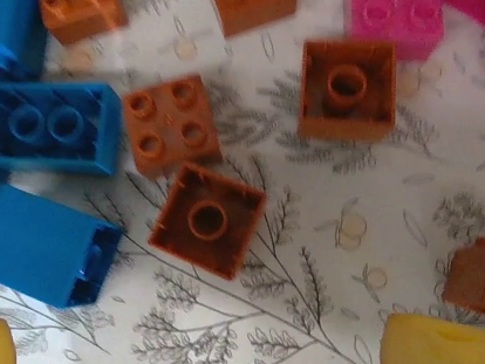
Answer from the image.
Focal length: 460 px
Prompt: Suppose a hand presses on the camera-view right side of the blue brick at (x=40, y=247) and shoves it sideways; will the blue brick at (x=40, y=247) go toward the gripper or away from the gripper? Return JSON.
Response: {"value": "away from the gripper"}

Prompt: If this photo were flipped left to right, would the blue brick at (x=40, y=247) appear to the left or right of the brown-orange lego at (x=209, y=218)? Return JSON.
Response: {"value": "right"}

